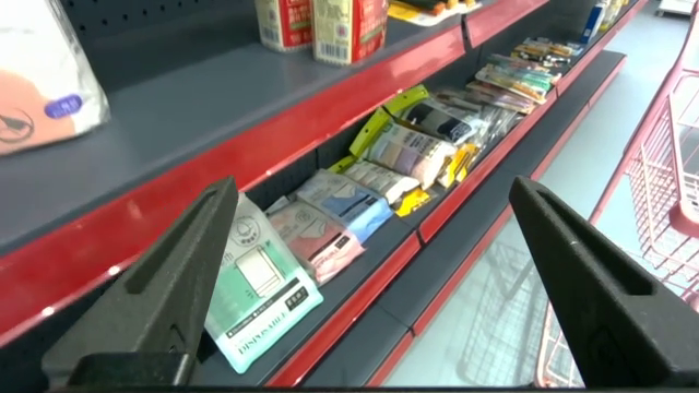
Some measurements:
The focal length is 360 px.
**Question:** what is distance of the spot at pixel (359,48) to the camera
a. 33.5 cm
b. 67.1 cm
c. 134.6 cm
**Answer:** a. 33.5 cm

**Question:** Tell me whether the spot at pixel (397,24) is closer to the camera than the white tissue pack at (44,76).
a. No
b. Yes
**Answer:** a. No

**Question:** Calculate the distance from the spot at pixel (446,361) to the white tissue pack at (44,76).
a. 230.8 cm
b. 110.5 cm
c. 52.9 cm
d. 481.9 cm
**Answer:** b. 110.5 cm

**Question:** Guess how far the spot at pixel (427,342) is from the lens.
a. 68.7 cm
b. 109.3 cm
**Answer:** b. 109.3 cm

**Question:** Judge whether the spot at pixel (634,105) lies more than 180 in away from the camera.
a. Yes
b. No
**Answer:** b. No

